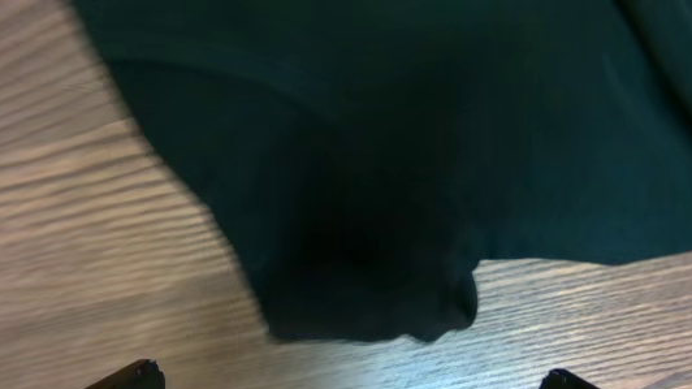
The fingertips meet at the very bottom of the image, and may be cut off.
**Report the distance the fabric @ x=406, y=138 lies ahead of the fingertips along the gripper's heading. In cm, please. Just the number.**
10.0

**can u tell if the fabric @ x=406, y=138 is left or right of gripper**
right

